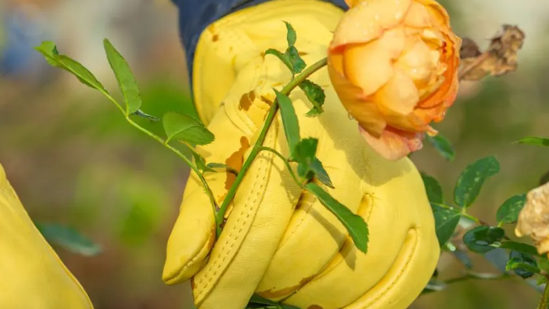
How far from the camera would you say the glove cuff at pixel column 254, row 41 is? Round it. Tell me briefly. About 68 cm from the camera.
For this image, determine the depth of the yellow leather glove at pixel column 276, row 205. Round it. Answer in a sentence. I'd estimate 57 cm.
